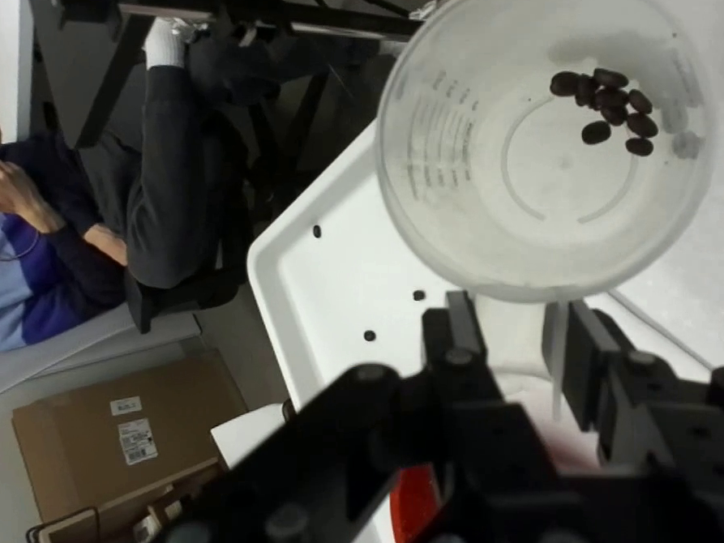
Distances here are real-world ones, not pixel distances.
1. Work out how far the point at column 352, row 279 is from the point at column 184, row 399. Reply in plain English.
About 2.15 m.
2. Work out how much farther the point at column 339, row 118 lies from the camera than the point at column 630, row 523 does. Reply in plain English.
Just about 1.62 m.
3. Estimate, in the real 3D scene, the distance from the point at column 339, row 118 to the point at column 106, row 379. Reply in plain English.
Roughly 1.61 m in a straight line.
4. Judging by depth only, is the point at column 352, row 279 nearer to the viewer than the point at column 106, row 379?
yes
